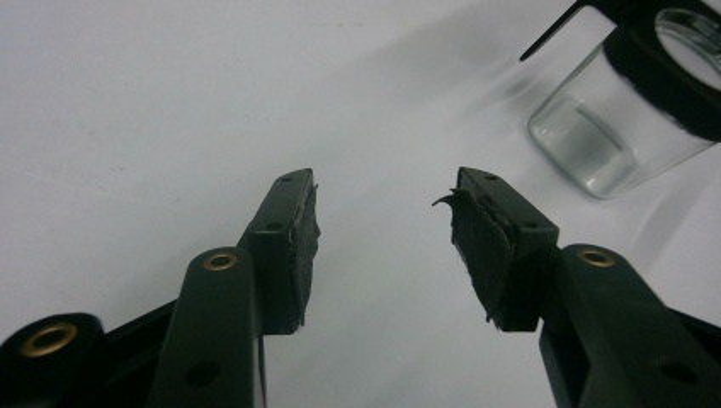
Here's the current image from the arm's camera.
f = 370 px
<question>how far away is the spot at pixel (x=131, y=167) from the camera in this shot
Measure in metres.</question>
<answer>0.173 metres</answer>
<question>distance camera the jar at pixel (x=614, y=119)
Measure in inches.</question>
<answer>7.7 inches</answer>
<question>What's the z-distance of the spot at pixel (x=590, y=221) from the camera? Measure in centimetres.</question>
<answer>22.1 centimetres</answer>
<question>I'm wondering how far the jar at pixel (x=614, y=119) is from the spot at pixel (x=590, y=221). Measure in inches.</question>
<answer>2.4 inches</answer>
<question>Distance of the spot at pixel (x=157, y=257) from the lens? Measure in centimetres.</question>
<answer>15.8 centimetres</answer>
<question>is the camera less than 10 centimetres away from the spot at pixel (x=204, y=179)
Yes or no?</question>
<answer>No</answer>
